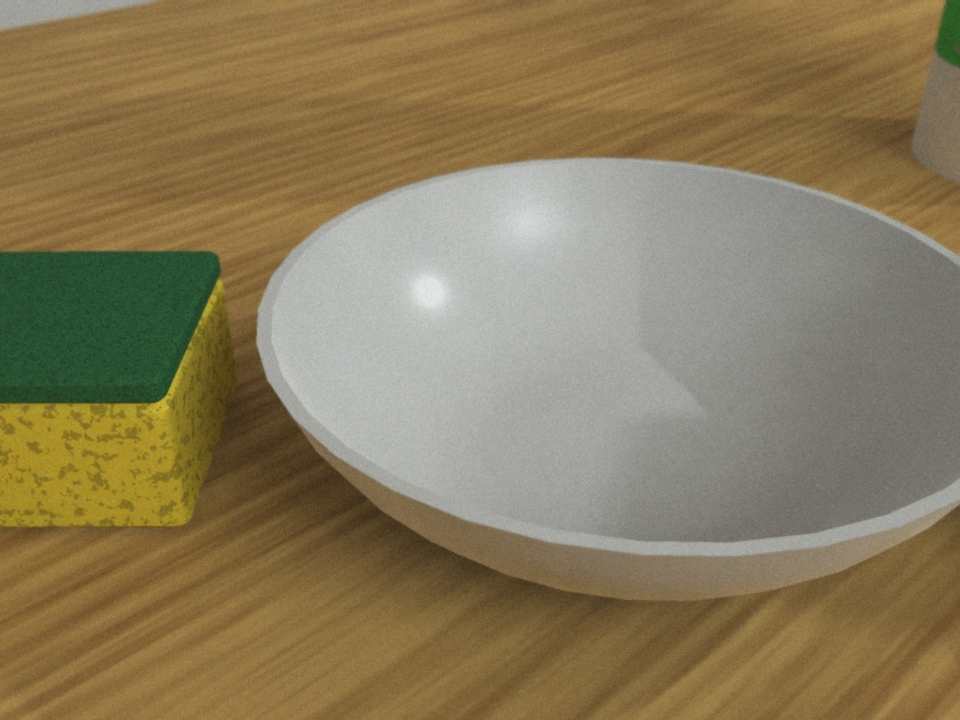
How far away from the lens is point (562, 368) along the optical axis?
0.27 m

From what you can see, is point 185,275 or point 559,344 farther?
point 559,344

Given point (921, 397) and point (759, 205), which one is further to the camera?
point (759, 205)

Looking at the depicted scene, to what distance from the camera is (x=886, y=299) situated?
25.1cm

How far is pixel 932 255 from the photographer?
0.795 feet

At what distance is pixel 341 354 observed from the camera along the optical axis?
24.1 centimetres

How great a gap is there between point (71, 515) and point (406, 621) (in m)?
0.08

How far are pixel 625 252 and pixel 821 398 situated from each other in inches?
2.74

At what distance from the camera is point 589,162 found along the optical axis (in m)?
0.29

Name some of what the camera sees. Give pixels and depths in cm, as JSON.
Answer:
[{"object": "bowl", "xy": [628, 372], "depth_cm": 27.1}]

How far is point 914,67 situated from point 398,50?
0.26 metres

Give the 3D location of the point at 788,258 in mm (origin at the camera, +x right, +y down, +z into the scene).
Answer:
(82, -27, 273)

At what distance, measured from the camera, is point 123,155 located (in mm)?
410

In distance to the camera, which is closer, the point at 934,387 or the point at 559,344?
the point at 934,387

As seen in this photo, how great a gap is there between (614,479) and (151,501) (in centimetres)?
10.2

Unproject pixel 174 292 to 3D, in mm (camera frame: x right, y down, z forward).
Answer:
(-69, -15, 233)

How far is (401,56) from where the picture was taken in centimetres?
52.5

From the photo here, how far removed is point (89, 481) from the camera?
8.52 inches
